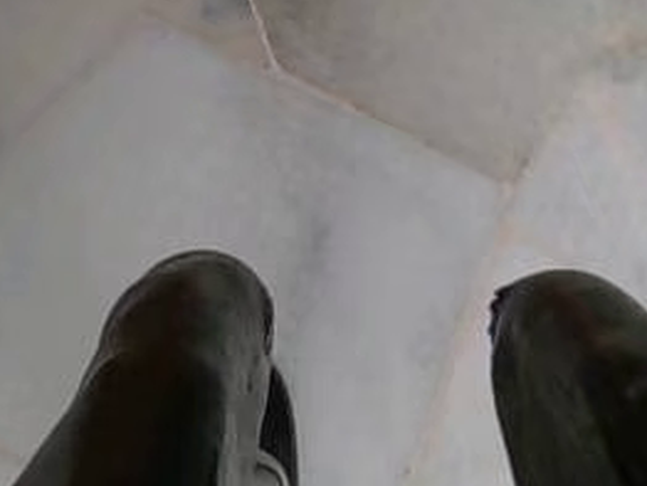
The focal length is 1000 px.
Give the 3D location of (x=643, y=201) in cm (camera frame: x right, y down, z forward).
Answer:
(20.3, -2.6, 63.5)

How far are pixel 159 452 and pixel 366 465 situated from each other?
576mm

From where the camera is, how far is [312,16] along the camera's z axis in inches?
24.63

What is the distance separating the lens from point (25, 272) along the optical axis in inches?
24.30

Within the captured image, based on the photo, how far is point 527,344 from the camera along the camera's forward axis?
90 millimetres

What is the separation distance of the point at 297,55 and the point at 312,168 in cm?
7.2

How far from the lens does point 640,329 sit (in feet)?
0.260

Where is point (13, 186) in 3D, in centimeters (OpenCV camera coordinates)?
(-19.3, -3.5, 61.7)

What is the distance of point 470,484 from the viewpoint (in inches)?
24.70

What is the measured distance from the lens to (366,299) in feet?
2.051

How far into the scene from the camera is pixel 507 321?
97 mm

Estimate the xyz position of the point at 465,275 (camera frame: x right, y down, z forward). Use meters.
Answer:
(0.088, 0.021, 0.628)

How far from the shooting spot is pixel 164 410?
66 millimetres

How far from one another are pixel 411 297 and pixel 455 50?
0.158 m

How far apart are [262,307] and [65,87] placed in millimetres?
564

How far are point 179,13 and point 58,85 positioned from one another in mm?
87

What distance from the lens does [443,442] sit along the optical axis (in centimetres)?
62.7

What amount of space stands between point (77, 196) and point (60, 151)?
30mm
